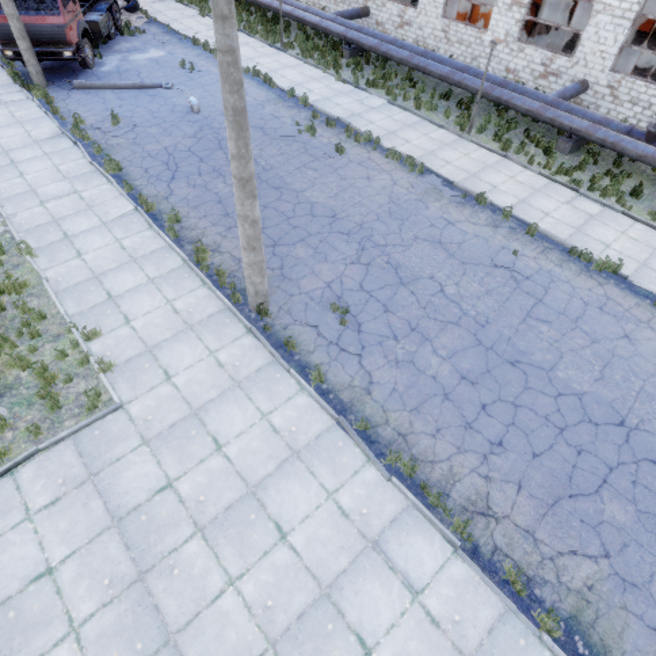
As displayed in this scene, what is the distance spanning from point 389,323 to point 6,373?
8342mm

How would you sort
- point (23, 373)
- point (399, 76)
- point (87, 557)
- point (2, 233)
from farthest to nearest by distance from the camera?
point (399, 76), point (2, 233), point (23, 373), point (87, 557)

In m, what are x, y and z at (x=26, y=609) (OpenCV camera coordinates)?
(-4.41, 4.09, 6.76)

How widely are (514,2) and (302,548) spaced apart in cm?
2321

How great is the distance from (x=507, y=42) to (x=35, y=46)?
2086 cm

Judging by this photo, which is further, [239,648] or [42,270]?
[42,270]

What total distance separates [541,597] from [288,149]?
14.6 m

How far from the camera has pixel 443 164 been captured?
50.3 ft

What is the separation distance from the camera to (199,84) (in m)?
19.1

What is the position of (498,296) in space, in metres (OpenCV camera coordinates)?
(4.44, -0.86, 11.15)

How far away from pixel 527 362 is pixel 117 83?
19.5 metres

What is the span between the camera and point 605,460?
8.43 metres

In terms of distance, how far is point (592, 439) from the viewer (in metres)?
8.69

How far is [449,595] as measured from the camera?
699 cm

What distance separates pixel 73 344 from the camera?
31.5 ft

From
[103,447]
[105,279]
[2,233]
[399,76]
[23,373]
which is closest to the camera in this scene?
[103,447]

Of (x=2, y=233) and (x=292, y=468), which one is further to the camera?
(x=2, y=233)

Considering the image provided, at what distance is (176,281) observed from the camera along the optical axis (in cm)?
1113

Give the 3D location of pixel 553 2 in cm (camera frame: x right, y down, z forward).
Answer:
(1410, -2038, 2542)

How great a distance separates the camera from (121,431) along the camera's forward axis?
8528mm

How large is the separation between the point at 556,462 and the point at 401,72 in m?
20.0

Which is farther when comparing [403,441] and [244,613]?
[403,441]

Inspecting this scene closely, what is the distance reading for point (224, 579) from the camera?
705 cm
